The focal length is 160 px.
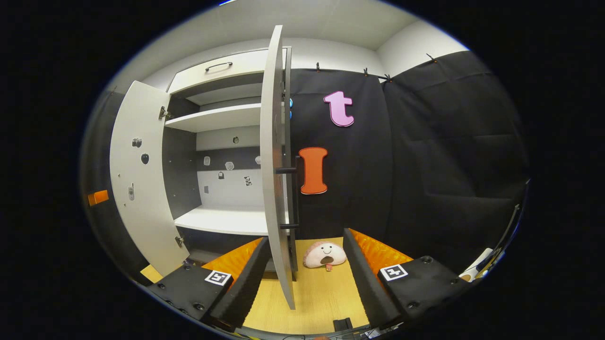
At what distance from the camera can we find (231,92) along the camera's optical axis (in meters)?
0.518

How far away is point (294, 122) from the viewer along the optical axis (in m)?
0.810

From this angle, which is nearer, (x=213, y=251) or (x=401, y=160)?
(x=213, y=251)

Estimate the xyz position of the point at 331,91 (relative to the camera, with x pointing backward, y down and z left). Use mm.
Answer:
(-807, -584, -176)

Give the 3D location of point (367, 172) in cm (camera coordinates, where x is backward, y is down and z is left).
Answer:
(-84.9, -0.8, -38.2)

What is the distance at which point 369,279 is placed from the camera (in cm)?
6.2

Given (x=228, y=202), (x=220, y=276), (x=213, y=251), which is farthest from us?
(x=228, y=202)

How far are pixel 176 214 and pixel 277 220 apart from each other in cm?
55.6

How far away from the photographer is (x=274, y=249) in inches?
7.50

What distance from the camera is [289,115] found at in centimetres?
40.2

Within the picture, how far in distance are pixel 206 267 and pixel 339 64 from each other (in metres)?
1.284

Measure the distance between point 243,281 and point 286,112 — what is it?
43.0cm

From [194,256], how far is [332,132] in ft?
3.293

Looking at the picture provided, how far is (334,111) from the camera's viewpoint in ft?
2.670

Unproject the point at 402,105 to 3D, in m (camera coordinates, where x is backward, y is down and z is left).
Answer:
(-0.740, -0.510, -0.647)

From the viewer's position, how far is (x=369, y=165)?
845mm

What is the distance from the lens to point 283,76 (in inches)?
15.12

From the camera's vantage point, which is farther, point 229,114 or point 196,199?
point 196,199

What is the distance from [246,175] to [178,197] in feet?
1.112

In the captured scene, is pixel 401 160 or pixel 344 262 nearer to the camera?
pixel 344 262

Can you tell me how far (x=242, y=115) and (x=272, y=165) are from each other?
39.5cm

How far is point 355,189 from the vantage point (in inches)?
33.81

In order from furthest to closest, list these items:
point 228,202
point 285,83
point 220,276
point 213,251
point 228,202 → point 213,251 → point 285,83 → point 220,276
